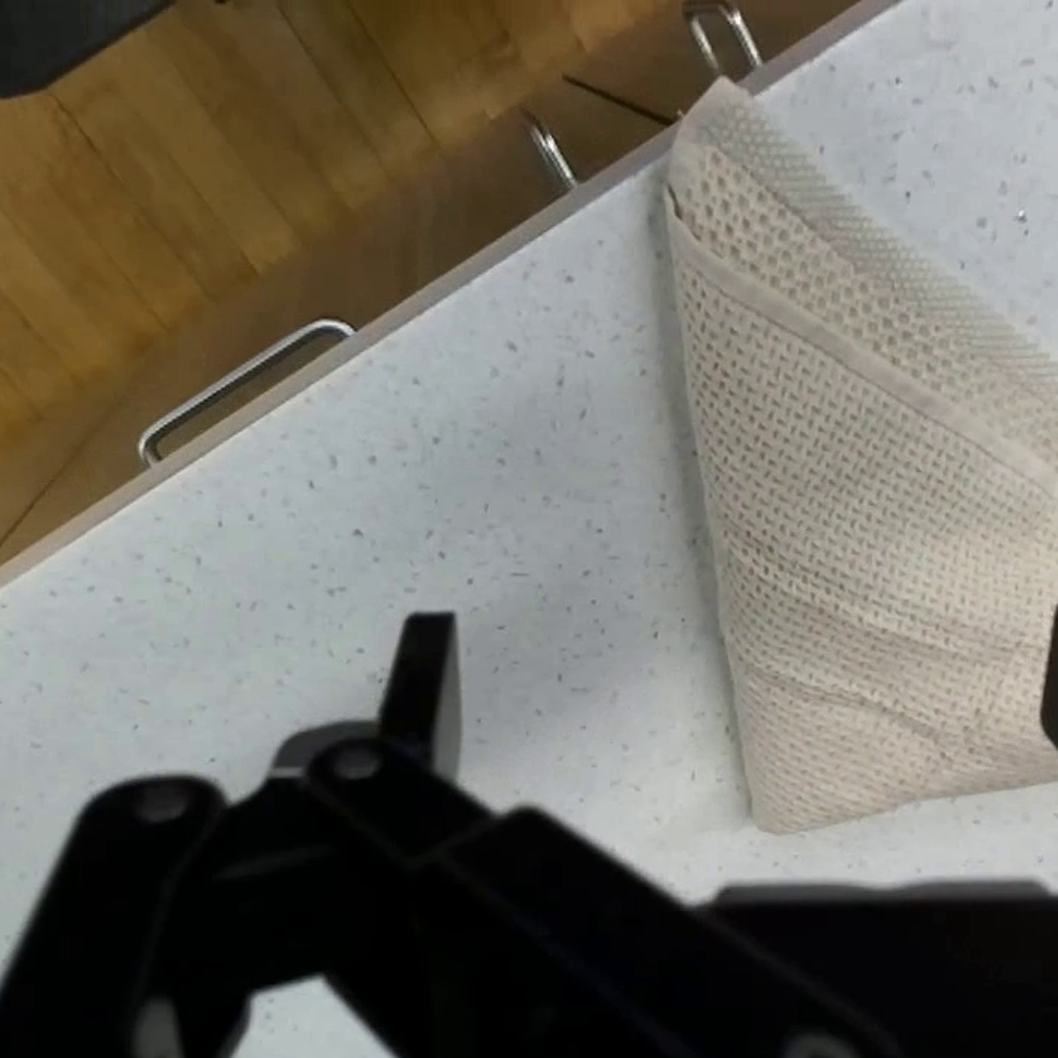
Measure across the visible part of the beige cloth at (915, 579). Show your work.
Physical size: about 19.3 cm
Edge pixels: (756, 822), (1057, 365)
Apparent size = sqrt((1057 - 756)^2 + (822 - 365)^2) = 547 px
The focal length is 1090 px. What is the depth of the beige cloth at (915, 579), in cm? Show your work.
Depth = focal length * physical size / apparent size = 1090 * 19.3 / 547 = 38.5 cm
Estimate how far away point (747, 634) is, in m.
0.37
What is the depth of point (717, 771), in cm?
40.6
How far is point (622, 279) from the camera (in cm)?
32.7
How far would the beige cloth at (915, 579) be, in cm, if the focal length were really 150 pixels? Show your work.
Depth = focal length * physical size / apparent size = 150 * 19.3 / 547 = 5.3 cm
